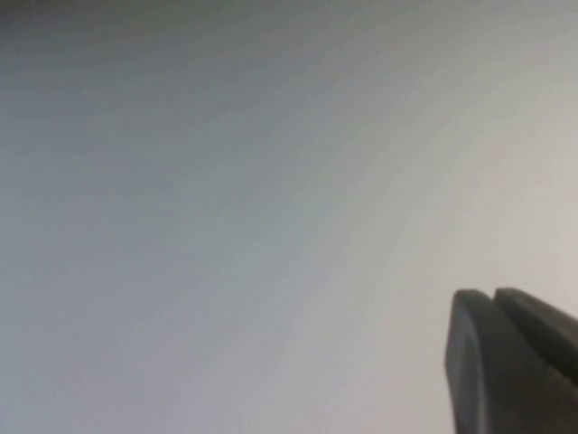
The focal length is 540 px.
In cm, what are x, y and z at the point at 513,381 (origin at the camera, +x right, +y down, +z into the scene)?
(2.1, 1.4, 4.9)

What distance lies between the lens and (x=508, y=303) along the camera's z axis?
10.0 centimetres

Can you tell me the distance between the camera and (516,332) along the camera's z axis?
0.082 m

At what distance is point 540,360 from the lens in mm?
68

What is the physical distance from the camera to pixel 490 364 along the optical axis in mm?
63

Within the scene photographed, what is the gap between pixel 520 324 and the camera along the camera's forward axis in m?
0.088

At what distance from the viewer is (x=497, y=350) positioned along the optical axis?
7.2 cm

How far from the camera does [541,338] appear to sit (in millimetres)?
80

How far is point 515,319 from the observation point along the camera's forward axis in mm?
90

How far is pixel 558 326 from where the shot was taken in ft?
0.284
